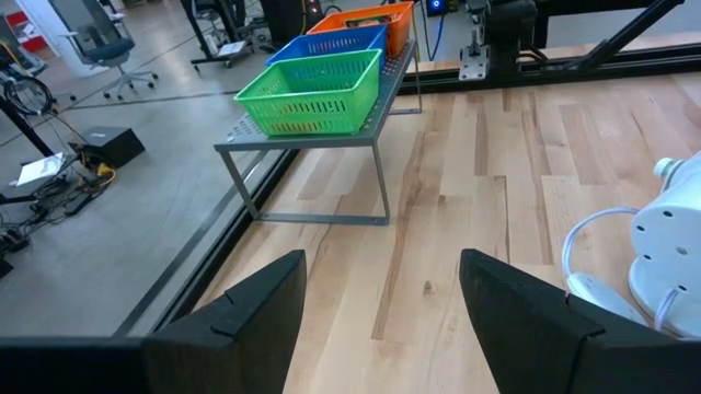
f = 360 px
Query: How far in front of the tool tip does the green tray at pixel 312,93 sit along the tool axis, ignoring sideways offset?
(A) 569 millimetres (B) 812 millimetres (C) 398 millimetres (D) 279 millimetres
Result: (D) 279 millimetres
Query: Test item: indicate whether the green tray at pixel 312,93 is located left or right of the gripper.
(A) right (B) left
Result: (B) left
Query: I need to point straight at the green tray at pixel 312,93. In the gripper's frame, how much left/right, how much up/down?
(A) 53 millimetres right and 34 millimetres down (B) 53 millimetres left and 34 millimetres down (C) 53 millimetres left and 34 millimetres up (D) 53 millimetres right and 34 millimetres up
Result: (C) 53 millimetres left and 34 millimetres up
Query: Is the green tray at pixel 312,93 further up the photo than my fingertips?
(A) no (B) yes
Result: (B) yes
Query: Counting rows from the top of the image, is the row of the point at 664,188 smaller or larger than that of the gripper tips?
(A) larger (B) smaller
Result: (B) smaller
